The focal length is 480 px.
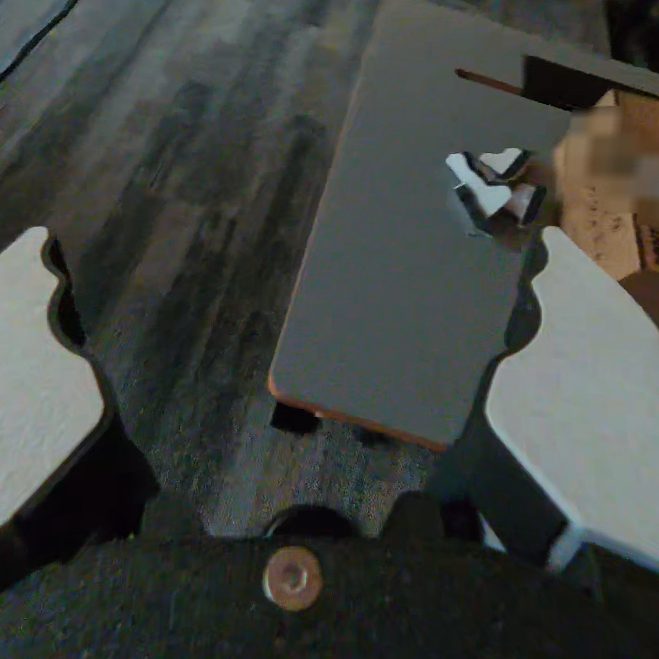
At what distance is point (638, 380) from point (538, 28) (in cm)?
261.6

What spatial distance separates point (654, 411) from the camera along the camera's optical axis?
0.256 ft

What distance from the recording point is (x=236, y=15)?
1.726 metres

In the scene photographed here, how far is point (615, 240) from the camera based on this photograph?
559mm

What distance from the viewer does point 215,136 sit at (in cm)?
151.4

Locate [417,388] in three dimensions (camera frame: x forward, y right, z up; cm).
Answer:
(55.6, 9.4, -5.5)

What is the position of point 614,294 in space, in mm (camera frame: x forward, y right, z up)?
(99, 56, 9)

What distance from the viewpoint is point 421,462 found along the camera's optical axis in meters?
1.317

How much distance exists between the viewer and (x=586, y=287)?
10.0cm

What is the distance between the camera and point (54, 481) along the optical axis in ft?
0.210

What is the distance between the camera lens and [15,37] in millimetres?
1473

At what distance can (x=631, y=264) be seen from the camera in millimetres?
528

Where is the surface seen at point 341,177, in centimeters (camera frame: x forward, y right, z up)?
(63.1, 1.5, 21.5)
